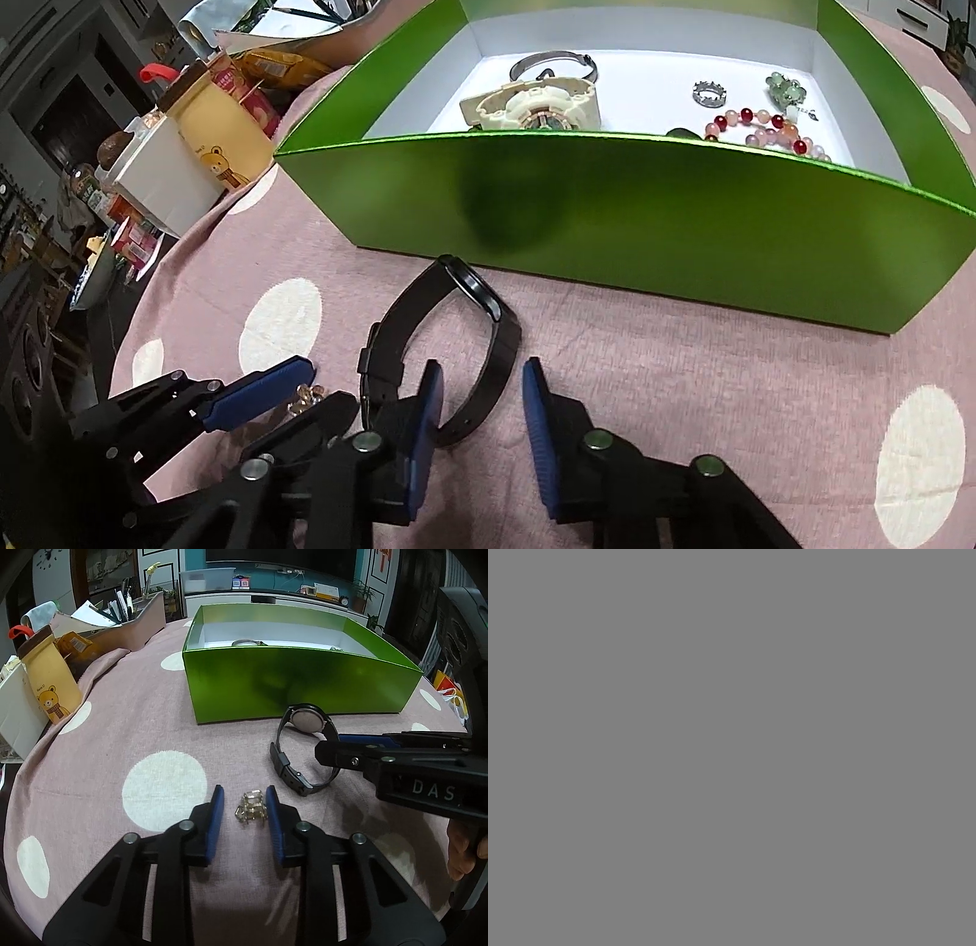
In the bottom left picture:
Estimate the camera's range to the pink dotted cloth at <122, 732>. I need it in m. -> 0.164 m
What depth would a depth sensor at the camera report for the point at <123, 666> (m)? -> 0.254 m
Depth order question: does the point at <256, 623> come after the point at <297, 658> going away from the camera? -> yes
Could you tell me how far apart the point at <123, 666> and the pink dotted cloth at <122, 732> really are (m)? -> 0.171 m
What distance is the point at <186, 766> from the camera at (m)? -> 0.144 m
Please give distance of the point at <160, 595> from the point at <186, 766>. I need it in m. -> 0.434 m
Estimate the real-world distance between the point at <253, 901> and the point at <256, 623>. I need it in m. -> 0.355 m
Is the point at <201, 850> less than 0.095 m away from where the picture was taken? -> yes
